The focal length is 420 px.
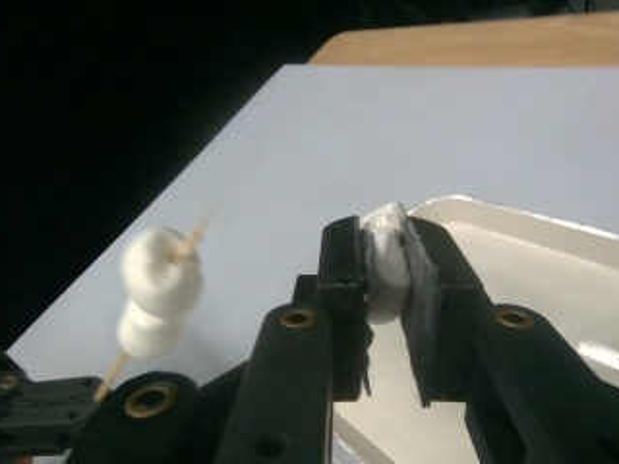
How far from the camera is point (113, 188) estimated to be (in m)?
0.911

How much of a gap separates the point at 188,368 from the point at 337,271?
25.7 cm

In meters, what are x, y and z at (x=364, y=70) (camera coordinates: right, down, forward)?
(0.059, -0.172, 0.444)

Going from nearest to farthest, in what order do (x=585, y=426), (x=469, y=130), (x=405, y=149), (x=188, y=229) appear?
1. (x=585, y=426)
2. (x=469, y=130)
3. (x=405, y=149)
4. (x=188, y=229)

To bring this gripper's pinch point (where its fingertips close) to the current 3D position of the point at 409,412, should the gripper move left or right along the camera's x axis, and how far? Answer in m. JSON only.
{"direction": "right", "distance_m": 0.033}

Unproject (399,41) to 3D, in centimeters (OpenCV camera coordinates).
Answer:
(10.6, -22.3, 48.5)

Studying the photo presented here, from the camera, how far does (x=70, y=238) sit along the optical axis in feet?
2.941

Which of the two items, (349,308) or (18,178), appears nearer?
(349,308)

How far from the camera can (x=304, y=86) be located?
49.2 cm

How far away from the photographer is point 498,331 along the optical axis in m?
0.066

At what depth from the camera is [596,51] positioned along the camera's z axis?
0.314 meters

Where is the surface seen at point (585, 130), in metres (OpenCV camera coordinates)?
(0.175, -0.064, 0.253)

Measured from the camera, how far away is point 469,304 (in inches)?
2.87

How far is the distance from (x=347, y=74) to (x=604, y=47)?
0.240m

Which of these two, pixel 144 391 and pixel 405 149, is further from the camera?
pixel 405 149

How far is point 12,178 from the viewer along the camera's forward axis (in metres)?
0.822

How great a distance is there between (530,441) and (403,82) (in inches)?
15.18

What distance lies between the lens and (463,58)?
1.302 ft

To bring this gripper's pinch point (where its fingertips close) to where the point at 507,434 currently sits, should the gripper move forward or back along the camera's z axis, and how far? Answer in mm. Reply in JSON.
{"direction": "back", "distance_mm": 46}

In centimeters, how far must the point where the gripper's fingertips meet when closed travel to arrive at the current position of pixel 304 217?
23.3

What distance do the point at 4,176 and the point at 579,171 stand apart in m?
0.927

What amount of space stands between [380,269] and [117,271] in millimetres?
409

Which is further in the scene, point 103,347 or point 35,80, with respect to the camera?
point 35,80

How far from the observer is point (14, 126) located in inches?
31.59

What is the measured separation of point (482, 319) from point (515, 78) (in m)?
0.309

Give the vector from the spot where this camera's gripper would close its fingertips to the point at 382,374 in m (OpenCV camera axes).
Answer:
(0.022, 0.070, 0.114)

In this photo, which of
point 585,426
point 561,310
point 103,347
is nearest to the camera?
point 585,426
